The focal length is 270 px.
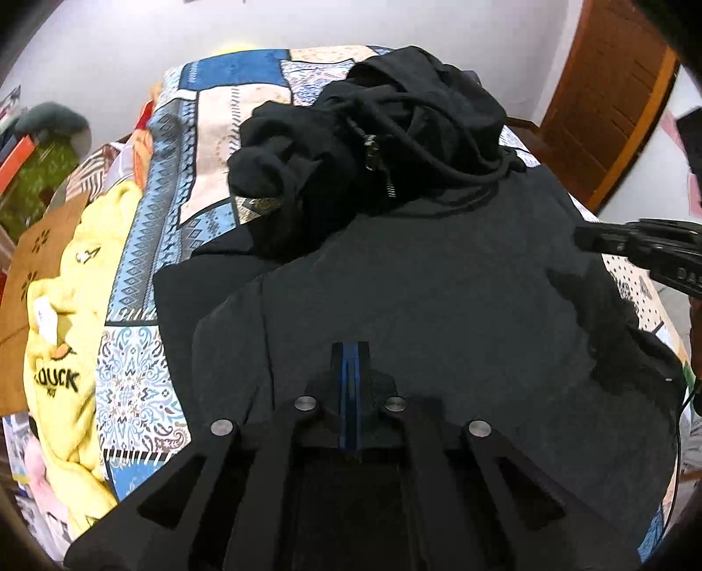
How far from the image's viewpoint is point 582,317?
0.173m

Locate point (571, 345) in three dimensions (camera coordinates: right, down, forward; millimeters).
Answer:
(176, 50, 159)

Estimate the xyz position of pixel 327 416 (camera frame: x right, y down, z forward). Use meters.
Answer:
(-0.007, 0.040, 0.075)

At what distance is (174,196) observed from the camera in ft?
1.083

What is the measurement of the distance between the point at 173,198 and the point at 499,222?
0.427 m

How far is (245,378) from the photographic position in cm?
15.0

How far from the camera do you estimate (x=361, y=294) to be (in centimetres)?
18.1

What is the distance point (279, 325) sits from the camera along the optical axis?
0.561 ft

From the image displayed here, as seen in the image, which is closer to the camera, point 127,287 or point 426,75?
point 426,75

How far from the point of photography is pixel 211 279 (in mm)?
208

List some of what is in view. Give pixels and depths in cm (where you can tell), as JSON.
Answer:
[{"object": "patchwork quilt", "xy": [210, 140], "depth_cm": 32.5}, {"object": "brown cardboard box", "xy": [26, 263]}, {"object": "wooden door", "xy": [610, 88]}, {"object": "yellow printed garment", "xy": [66, 330]}, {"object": "black zip hoodie", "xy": [438, 272], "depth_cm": 18.9}]

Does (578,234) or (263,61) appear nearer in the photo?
(578,234)

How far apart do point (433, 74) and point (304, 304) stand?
0.686ft

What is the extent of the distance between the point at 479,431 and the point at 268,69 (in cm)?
60.3

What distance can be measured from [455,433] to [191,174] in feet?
1.480

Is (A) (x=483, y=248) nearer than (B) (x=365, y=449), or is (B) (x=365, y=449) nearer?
(B) (x=365, y=449)

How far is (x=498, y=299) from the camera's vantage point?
18.0 centimetres

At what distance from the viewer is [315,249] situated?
0.211 m
